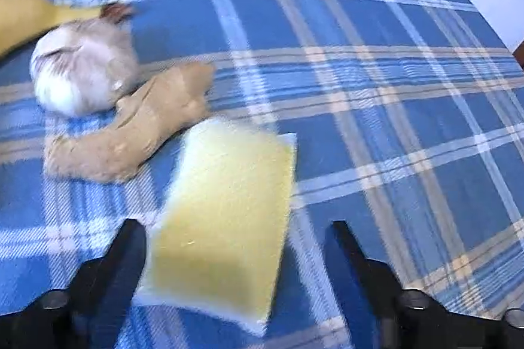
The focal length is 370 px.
From the camera's view, is the claim 'the ginger root is not left of the yellow sponge' mistaken?
(A) no
(B) yes
Answer:
(B) yes
To slide the garlic bulb until it touches the yellow sponge, which way, left or right, must the garlic bulb be pushed as seen in the image?
(A) left
(B) right
Answer:
(B) right
Would tapping the ginger root from the left move it closer to the middle of the image?
(A) no
(B) yes
Answer:
(B) yes
Where should a robot be, left or right of the garlic bulb, to pull it away from the side edge of the picture it's nearest?
(A) right
(B) left
Answer:
(A) right
